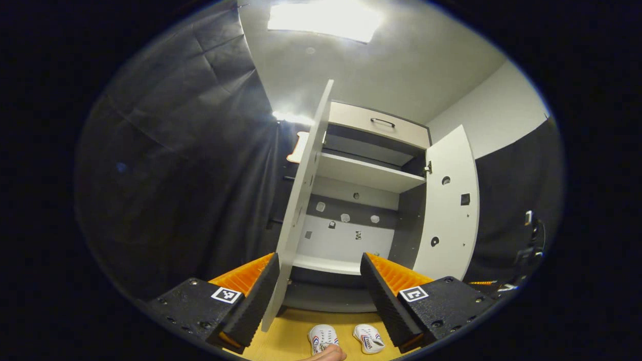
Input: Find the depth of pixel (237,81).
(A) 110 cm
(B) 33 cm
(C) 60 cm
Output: C
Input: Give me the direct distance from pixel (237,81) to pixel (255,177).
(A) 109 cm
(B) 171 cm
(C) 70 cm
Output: C
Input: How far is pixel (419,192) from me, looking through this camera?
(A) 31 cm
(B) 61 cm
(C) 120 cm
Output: B
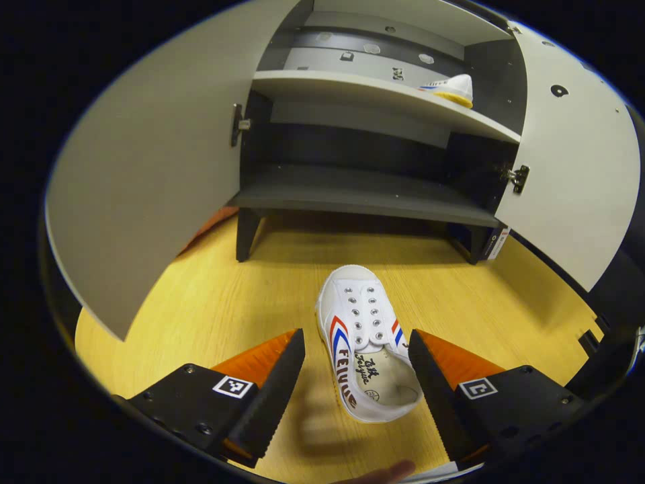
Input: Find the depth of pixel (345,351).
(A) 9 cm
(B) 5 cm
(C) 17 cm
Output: C
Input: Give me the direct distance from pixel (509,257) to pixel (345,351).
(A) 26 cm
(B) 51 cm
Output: B
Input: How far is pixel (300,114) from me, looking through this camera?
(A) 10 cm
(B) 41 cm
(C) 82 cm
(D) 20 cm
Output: B
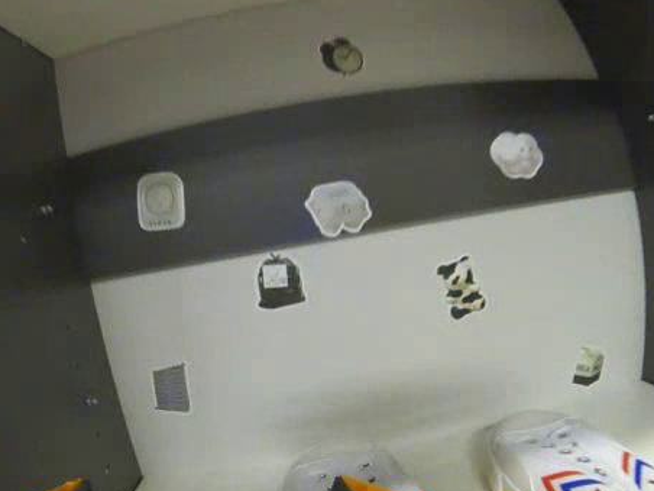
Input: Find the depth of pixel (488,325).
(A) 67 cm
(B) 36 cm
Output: B
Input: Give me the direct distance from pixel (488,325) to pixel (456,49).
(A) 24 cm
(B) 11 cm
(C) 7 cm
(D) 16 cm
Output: A
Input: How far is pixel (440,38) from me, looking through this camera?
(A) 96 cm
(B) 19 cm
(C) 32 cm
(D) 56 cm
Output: C
